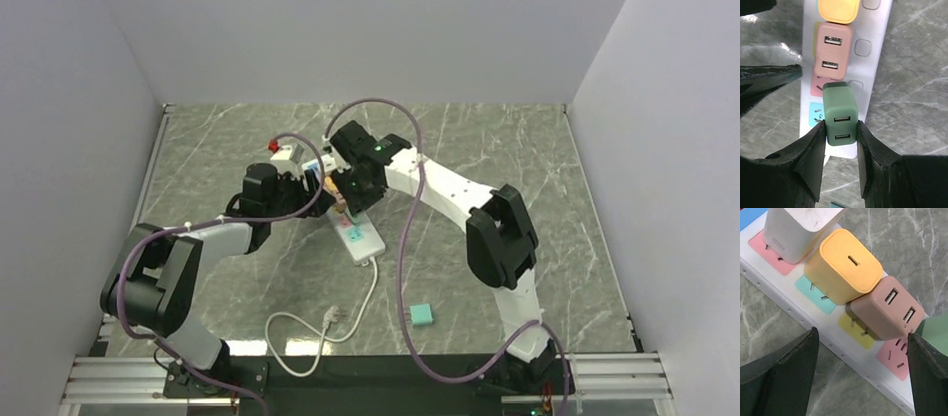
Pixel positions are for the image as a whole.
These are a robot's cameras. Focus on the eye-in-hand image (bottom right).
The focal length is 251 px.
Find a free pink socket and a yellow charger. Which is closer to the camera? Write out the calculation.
Free pink socket: pixel (893, 358), depth ≈ 20.8 cm
Yellow charger: pixel (844, 267), depth ≈ 15.5 cm
Compare the depths: 15.5 < 20.8
Answer: yellow charger
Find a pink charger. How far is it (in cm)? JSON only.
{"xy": [886, 309], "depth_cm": 16.0}
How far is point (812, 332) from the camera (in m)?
0.14
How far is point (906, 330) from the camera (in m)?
0.17
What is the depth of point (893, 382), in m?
0.20
